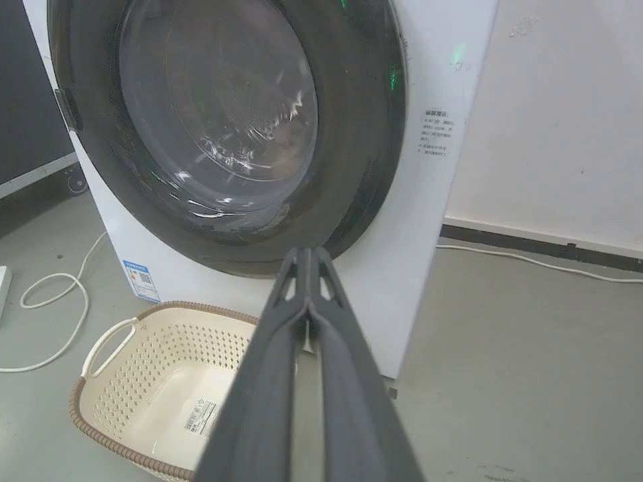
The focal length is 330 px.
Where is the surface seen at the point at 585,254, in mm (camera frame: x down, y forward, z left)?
(35, 912, -717)

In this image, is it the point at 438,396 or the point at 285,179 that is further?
the point at 438,396

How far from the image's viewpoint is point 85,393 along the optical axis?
445 millimetres

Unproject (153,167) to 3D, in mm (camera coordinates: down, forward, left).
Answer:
(-118, 502, 268)

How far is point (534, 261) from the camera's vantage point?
0.93 m

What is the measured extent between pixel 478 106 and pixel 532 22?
0.19m

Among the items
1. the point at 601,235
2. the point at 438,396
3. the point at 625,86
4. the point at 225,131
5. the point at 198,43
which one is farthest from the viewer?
the point at 601,235

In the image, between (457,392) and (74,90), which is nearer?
(74,90)

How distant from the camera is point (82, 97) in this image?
0.44m

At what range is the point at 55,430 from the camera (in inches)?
20.85

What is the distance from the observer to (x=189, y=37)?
407 millimetres

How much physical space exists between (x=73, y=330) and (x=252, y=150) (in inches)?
24.32

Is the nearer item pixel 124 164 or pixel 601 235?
pixel 124 164

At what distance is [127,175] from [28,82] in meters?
0.86

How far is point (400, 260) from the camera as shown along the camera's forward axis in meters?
0.46

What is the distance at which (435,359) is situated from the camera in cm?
68.3

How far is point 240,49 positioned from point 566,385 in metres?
0.81

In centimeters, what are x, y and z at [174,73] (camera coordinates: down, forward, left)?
(-23.9, 44.8, 21.0)

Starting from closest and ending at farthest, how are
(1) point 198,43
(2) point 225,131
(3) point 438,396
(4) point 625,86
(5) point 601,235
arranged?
(1) point 198,43
(2) point 225,131
(3) point 438,396
(4) point 625,86
(5) point 601,235

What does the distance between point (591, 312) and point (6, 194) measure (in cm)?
167.5

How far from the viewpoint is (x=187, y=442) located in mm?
525

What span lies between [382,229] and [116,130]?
16.56 inches

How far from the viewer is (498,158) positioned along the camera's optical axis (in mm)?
861
